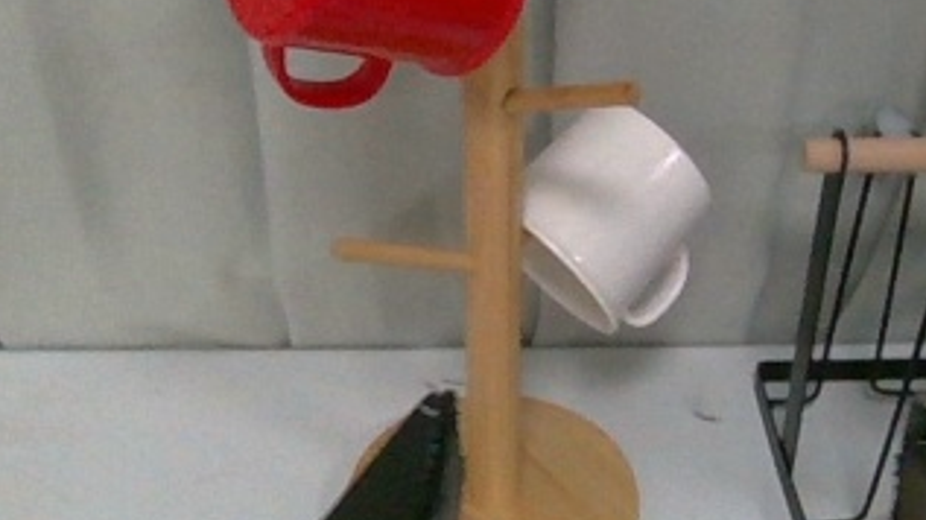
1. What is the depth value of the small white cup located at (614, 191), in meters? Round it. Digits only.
0.44
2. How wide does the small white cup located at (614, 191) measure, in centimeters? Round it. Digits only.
8
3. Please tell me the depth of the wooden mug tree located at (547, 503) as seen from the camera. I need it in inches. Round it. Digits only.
20
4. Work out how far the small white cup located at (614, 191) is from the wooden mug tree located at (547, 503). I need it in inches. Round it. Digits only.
6
